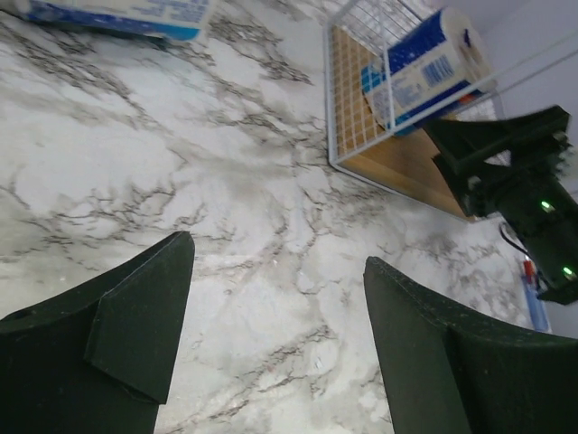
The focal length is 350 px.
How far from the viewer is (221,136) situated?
0.300m

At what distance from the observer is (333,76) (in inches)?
16.12

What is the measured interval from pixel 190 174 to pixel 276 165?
0.289 ft

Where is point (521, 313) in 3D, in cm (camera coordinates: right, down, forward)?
(38.6, 15.4, 58.6)

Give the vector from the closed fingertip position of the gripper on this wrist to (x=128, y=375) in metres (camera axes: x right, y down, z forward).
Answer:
(-0.036, 0.021, -0.058)

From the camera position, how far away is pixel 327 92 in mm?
401

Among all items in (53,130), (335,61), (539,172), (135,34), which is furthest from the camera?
(335,61)

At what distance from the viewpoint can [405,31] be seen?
0.586 m

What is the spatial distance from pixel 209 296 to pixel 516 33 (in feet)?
2.883

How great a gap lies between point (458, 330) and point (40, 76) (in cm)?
27.2

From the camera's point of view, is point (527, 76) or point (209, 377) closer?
point (209, 377)

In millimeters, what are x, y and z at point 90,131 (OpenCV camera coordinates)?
(-134, -60, 234)

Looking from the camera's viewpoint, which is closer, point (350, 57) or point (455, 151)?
point (455, 151)

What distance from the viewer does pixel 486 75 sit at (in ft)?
1.250

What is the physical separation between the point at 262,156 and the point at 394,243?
0.629 feet

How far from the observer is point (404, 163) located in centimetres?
44.8

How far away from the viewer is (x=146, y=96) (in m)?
0.266

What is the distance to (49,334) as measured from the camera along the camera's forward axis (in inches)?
2.49

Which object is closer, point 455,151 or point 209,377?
point 209,377

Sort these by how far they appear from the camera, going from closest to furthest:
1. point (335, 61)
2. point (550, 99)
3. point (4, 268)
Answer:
point (4, 268)
point (335, 61)
point (550, 99)

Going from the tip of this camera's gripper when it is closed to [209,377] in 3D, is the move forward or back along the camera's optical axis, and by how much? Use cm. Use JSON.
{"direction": "forward", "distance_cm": 9.3}

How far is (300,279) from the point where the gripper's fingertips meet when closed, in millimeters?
168

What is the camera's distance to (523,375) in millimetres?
50

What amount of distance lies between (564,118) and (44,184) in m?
0.405

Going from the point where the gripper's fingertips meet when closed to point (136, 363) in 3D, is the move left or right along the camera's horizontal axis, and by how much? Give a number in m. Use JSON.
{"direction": "left", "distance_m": 0.036}

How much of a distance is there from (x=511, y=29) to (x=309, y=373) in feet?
2.848

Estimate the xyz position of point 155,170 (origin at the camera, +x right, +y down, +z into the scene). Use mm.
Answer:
(-98, -37, 256)
